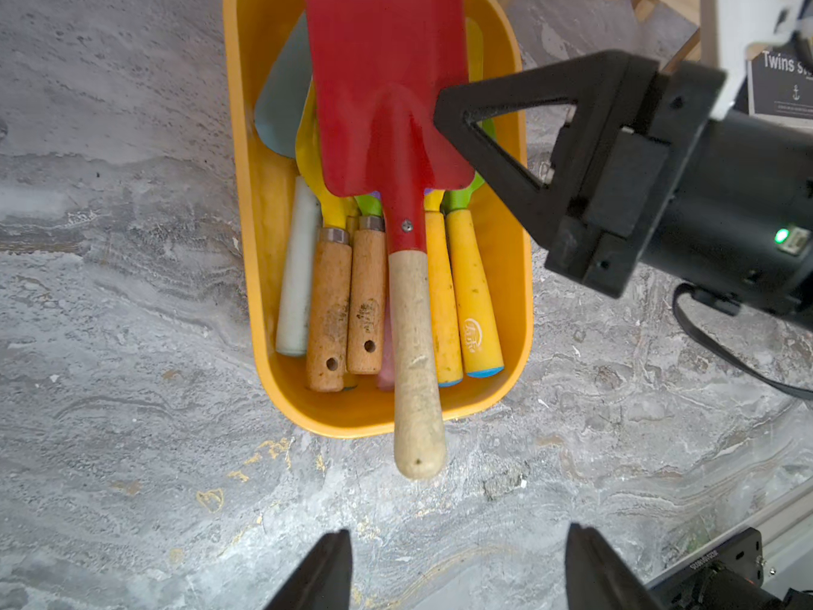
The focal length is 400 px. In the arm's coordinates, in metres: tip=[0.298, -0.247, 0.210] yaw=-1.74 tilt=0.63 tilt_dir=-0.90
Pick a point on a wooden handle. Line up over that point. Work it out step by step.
Wooden handle: pixel (418, 433)
Where the gripper would land: (342, 407)
Gap right in the picture ≈ 0.014 m
Gap up in the picture ≈ 0.006 m (measured in the arm's xy plane; from this camera angle, the point appears below the landing spot)
Picture right, in the arm's axes = (cos(yaw), sin(yaw)) = (cos(-1.74), sin(-1.74)) = (-0.168, -0.986)
Picture up, in the arm's axes = (-sin(yaw), cos(yaw)) = (0.986, -0.168)
Move = gap right * picture right + gap up * picture up = 0.014 * (-0.168, -0.986) + 0.006 * (0.986, -0.168) = (0.004, -0.015) m
Target = tip + move = (0.298, -0.247) + (0.004, -0.015) = (0.302, -0.262) m
Distance to move = sqrt(0.004^2 + (-0.015)^2) = 0.016 m
Already lined up (within 0.02 m)? 0.016 < 0.02, so yes
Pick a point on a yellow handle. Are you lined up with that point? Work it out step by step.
Yellow handle: pixel (475, 305)
Where the gripper would land: (342, 407)
Gap right in the picture ≈ 0.081 m
Gap up in the picture ≈ 0.054 m
Picture right, in the arm's axes = (cos(yaw), sin(yaw)) = (cos(-1.74), sin(-1.74)) = (-0.168, -0.986)
Picture up, in the arm's axes = (-sin(yaw), cos(yaw)) = (0.986, -0.168)
Move = gap right * picture right + gap up * picture up = 0.081 * (-0.168, -0.986) + 0.054 * (0.986, -0.168) = (0.040, -0.089) m
Target = tip + move = (0.298, -0.247) + (0.040, -0.089) = (0.338, -0.336) m
Distance to move = sqrt(0.040^2 + (-0.089)^2) = 0.098 m
Lined up (within 0.02 m)? 0.098 >= 0.02, so no
